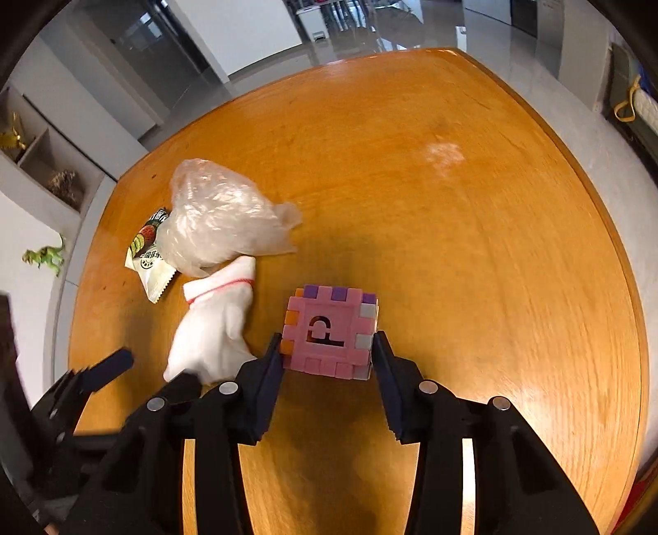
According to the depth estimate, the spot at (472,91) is 19 cm from the camera.
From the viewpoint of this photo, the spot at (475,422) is 6 cm away.
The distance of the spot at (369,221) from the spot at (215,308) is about 11 cm.
